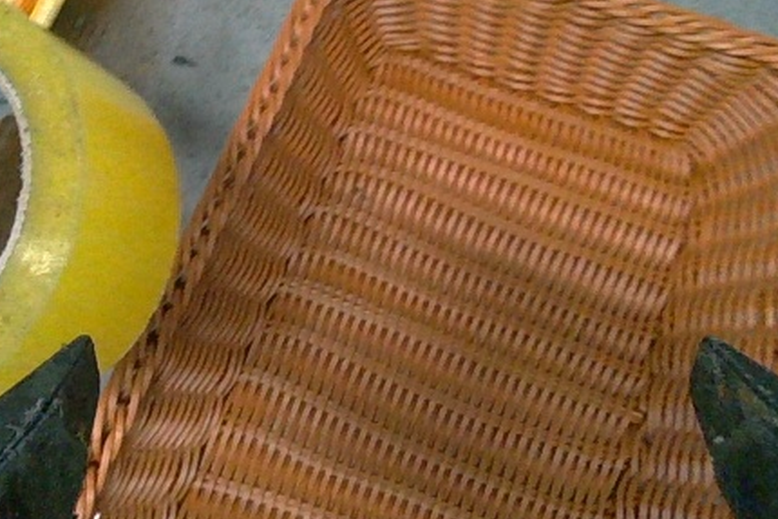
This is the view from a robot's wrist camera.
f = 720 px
jaw tips to the empty brown basket at pixel x=465, y=259 forward along the gripper's pointing direction ... 201 mm
the tape at pixel x=85, y=205 L/R of the gripper ... Left
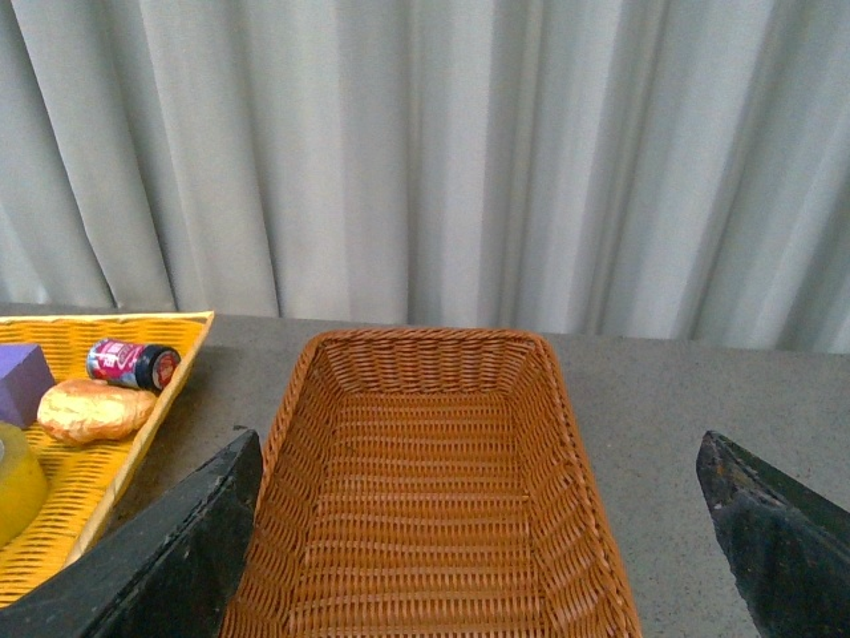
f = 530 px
jaw tips to the brown basket at pixel x=425, y=493 forward along the gripper's pointing direction ... 229 mm
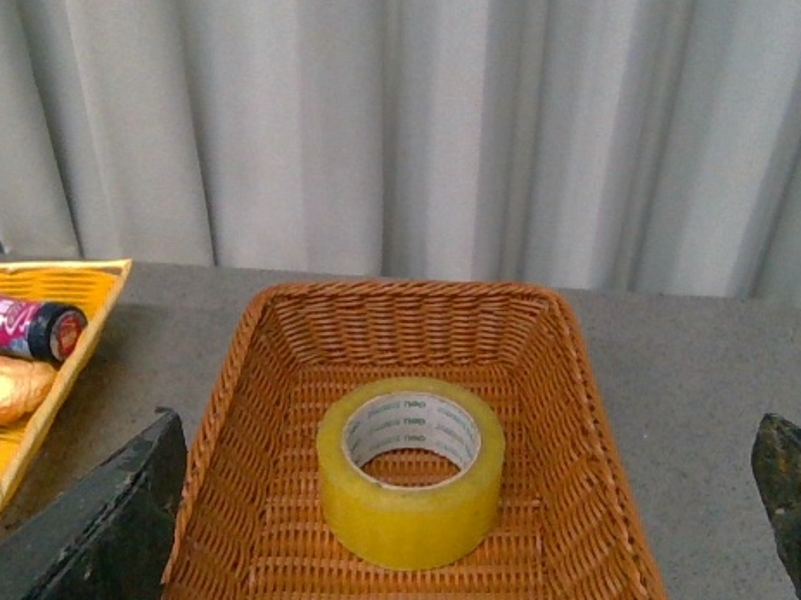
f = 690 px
jaw tips to the roll at pixel x=410, y=472 forward along the gripper's pointing direction ... 251 mm
